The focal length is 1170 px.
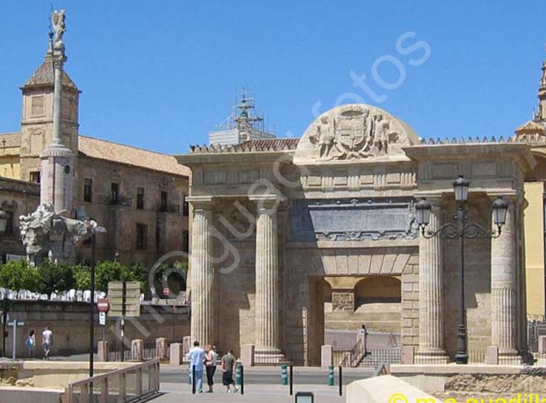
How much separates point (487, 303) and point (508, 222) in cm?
250

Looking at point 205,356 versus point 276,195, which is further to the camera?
point 276,195

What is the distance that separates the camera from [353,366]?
3783 centimetres

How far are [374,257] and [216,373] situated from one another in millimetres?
6025

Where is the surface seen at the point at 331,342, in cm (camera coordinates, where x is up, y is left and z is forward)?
(-691, -289, 5748)

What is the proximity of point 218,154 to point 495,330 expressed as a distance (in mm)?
10137

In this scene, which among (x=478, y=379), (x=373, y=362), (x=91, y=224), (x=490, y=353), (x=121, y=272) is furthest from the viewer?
(x=121, y=272)

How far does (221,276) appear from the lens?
1486 inches

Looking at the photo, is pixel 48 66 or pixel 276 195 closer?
pixel 276 195

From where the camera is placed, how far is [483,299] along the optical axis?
115ft

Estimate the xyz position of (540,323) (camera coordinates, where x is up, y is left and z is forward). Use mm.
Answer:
(-5498, -11999, 52750)

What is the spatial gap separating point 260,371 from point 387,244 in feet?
18.1

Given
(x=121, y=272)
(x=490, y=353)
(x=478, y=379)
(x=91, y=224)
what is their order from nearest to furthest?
1. (x=478, y=379)
2. (x=91, y=224)
3. (x=490, y=353)
4. (x=121, y=272)

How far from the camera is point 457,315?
116 ft

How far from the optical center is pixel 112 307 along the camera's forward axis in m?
33.5

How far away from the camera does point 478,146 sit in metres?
34.5

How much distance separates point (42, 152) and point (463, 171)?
4344 cm

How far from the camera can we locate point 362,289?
7555 cm

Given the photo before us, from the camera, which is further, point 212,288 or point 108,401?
point 212,288

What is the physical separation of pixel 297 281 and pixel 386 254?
119 inches

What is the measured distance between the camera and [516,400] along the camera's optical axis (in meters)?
19.3

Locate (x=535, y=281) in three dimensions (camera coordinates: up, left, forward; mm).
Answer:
(-4053, -13238, 59196)

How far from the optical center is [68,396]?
64.3 feet
